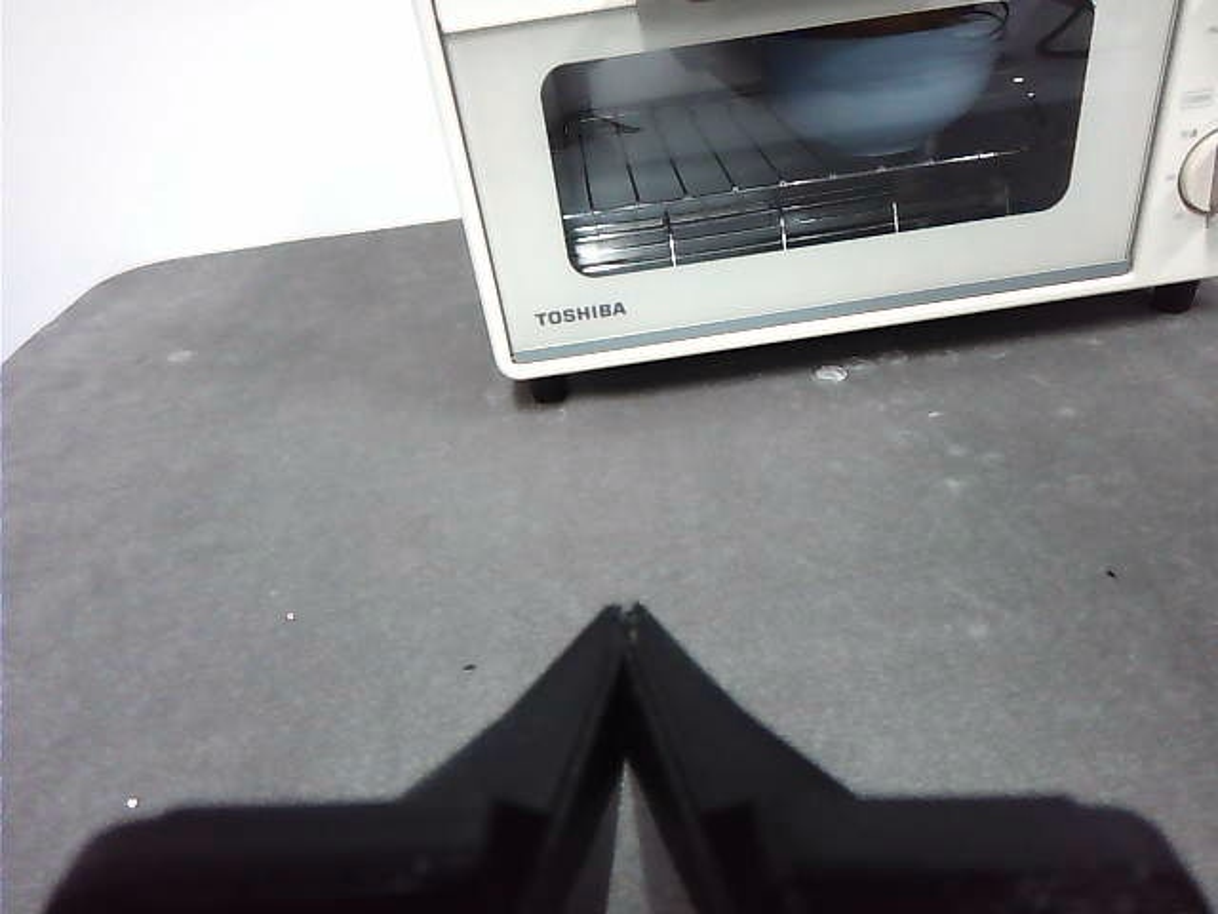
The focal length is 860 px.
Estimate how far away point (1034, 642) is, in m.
0.269
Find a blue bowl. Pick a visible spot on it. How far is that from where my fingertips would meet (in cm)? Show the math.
Where the fingertips would meet: at (630, 666), depth ≈ 12.3 cm
Blue bowl: at (857, 94), depth ≈ 35.3 cm
Forward = object depth − fingertip depth = 35.3 − 12.3 = 23.0 cm
Right of the fingertips ≈ 9.4 cm
Down from the fingertips ≈ -17.8 cm
Total distance = √(forward² + right² + down²) = √(23.0² + 9.4² + (-17.8)²) = 30.6 cm
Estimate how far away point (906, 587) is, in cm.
29.5
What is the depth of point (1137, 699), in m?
0.247
